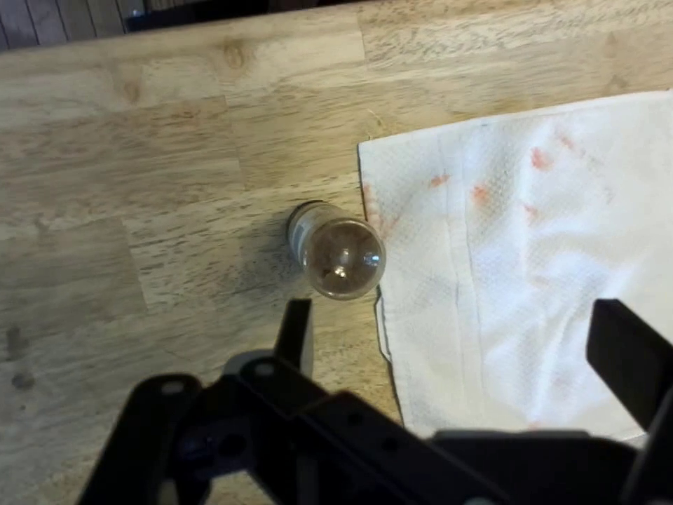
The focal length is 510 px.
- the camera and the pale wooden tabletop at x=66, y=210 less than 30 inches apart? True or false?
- true
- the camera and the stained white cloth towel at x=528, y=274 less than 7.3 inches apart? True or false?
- false
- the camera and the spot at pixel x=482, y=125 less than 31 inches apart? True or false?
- true
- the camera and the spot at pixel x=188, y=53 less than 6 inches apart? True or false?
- false
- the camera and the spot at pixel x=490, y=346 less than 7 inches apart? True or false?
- false
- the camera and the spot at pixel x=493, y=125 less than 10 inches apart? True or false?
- false
